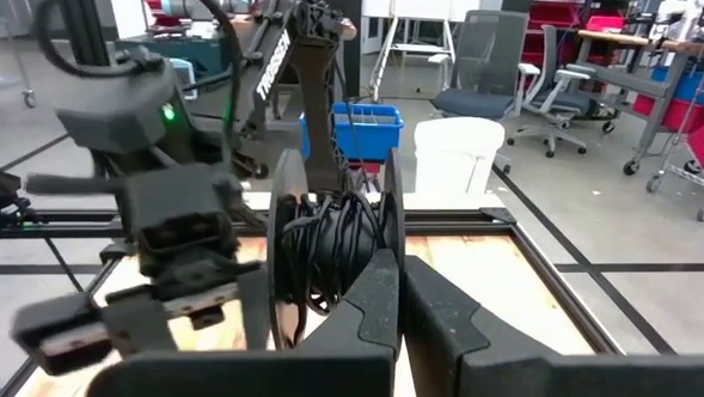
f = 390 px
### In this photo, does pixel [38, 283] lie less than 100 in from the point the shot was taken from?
yes

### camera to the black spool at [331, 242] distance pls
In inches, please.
about 5.0 in

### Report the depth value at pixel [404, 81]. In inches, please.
about 187.6 in

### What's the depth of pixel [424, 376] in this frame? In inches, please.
about 3.0 in

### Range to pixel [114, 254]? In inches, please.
about 26.7 in

